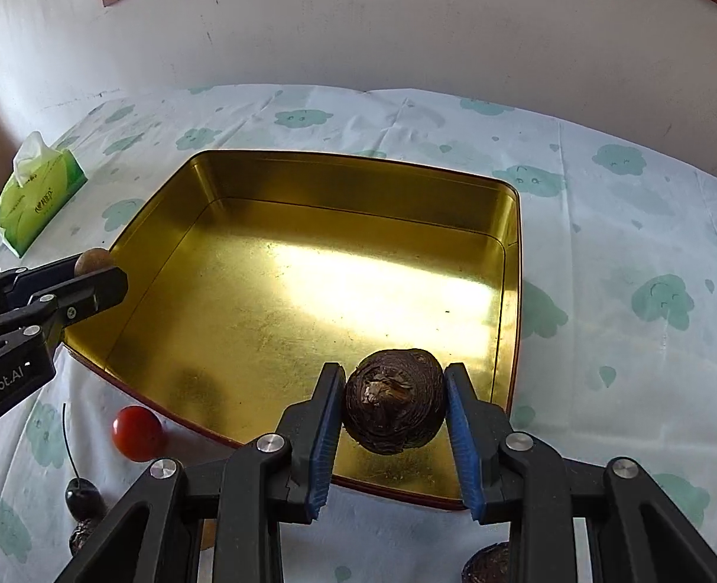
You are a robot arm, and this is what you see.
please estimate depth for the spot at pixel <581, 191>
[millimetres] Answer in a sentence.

From the viewpoint of this photo, the spot at pixel <581, 191> is 260 mm away.

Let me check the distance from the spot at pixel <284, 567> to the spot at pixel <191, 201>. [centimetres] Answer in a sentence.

The spot at pixel <284, 567> and the spot at pixel <191, 201> are 25.3 cm apart.

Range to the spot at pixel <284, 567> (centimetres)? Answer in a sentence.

In camera coordinates, the spot at pixel <284, 567> has a depth of 13.2 cm.

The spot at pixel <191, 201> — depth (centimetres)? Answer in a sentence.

The spot at pixel <191, 201> is at a depth of 25.9 cm.

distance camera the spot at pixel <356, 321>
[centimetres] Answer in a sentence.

The camera sees the spot at pixel <356, 321> at a depth of 20.8 cm.

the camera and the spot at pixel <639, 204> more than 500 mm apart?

nope

